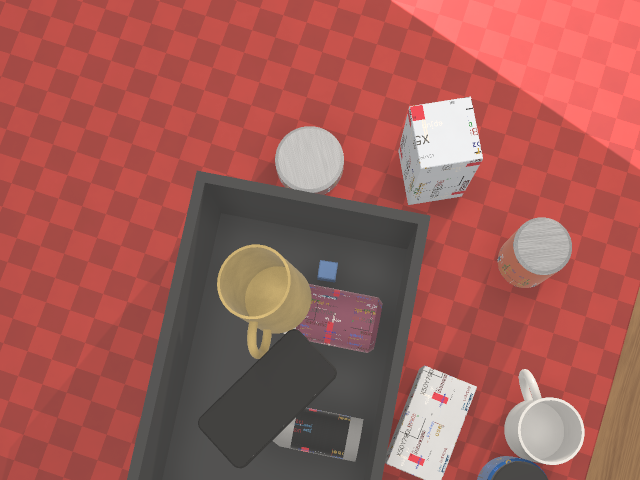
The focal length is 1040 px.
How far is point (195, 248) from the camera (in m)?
1.156
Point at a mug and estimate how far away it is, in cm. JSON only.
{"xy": [261, 290], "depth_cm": 121.8}
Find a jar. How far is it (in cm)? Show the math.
Location: (342, 319)
Edge pixels: (308, 312), (378, 326)
Span in pixels = sqrt((378 - 308)^2 + (326 - 312)^2) = 71 px
Physical span ≈ 8.3 cm
Distance from the camera = focal length * physical span / span in pixels = 1040 * 8.3 / 71 = 121.6 cm
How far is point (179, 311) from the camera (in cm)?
113.1
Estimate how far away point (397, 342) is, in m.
1.100
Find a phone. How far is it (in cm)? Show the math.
Location: (267, 398)
Edge pixels: (218, 447), (316, 349)
Span in pixels = sqrt((316 - 218)^2 + (447 - 349)^2) = 139 px
Physical span ≈ 15.1 cm
Distance from the camera = focal length * physical span / span in pixels = 1040 * 15.1 / 139 = 113.0 cm
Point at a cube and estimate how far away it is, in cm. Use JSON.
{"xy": [327, 271], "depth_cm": 126.1}
